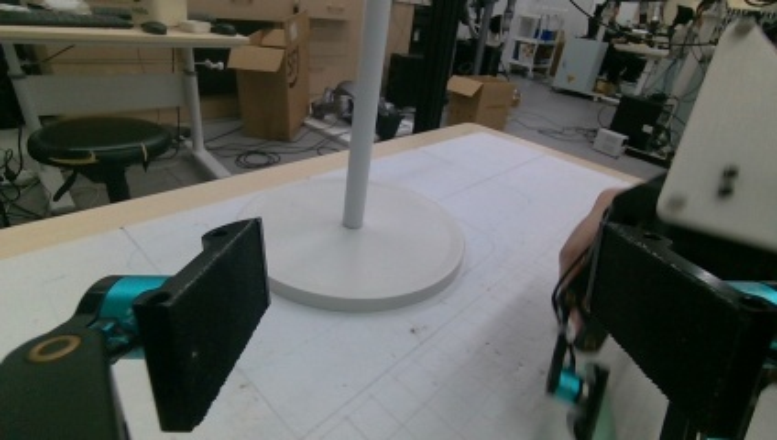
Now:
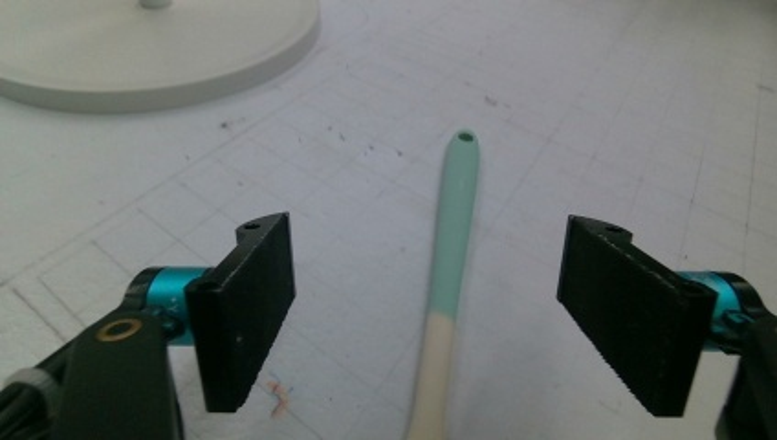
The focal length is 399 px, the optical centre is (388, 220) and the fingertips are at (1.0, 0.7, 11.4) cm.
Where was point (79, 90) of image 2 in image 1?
[320, 294]
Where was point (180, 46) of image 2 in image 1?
[376, 263]
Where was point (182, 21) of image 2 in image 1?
[372, 240]
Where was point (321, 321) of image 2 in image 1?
out of view
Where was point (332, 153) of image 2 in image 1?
[493, 365]
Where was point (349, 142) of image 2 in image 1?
[503, 357]
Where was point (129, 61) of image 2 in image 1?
[345, 272]
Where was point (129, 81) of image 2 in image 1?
[350, 290]
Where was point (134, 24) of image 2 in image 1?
[341, 240]
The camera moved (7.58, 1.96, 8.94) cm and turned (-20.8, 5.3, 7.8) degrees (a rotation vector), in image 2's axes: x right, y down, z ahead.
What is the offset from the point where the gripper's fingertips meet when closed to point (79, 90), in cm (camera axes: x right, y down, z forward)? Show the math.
In image 1: (320, 294)
Lens distortion: small
Without the rotation = (320, 294) rotated by (20.8, -5.3, -7.8) degrees = (282, 159)
Disparity in x = 282 - 79 = 203 px
Pixels from centre = 282 - 388 = -106 px
Depth = (focal length * move right - pixels from centre * move ahead) / disparity = (399 * 7.58 - (-106) * 8.94) / 203 = (3024.42 - (-947.64)) / 203 = 3972.06 / 203 = 19.6 cm
Right of the camera ~ -15.4 cm
Down from the camera ~ -6.4 cm
From the fingertips = (right, down, depth) - fingertips = (-15.4, -6.4, 19.6) - (1.0, 0.7, 11.4) = (-16.4, -7.1, 8.2) cm
Would the fingertips close on that exact spot? no
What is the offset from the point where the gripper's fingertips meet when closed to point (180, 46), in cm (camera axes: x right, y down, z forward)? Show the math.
In image 1: (376, 263)
Lens distortion: small
Without the rotation = (376, 263) rotated by (20.8, -5.3, -7.8) degrees = (334, 120)
Disparity in x = 334 - 180 = 154 px
Pixels from centre = 334 - 388 = -54 px
Depth = (focal length * move right - pixels from centre * move ahead) / disparity = (399 * 7.58 - (-54) * 8.94) / 154 = (3024.42 - (-482.76)) / 154 = 3507.18 / 154 = 22.8 cm
Right of the camera ~ -12.1 cm
Down from the camera ~ -10.0 cm
From the fingertips = (right, down, depth) - fingertips = (-12.1, -10.0, 22.8) - (1.0, 0.7, 11.4) = (-13.1, -10.7, 11.4) cm
Would the fingertips close on that exact spot? no
